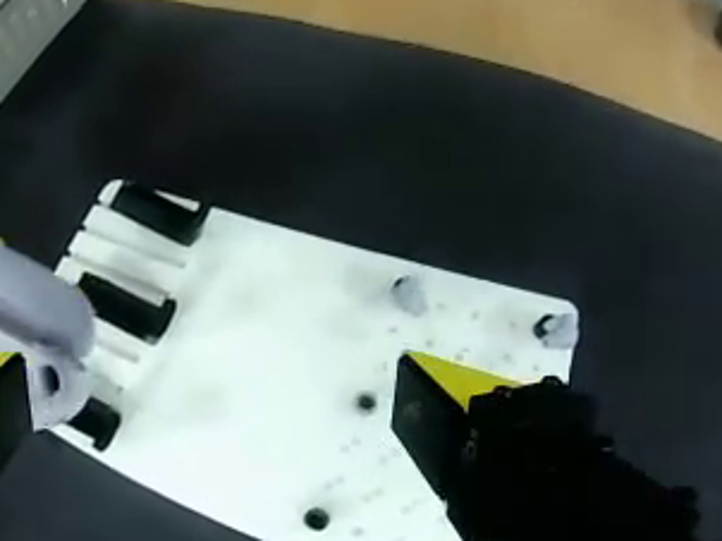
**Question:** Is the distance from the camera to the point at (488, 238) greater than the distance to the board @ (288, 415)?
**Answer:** Yep.

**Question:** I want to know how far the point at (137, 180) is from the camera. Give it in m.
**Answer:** 0.307 m or so.

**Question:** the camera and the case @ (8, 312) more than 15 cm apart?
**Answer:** Nope.

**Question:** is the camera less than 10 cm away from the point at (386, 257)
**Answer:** Nope.

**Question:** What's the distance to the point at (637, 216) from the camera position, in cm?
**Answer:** It's 29.2 cm away.

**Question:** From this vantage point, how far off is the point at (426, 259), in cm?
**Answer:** The camera is 28.4 cm from the point at (426, 259).

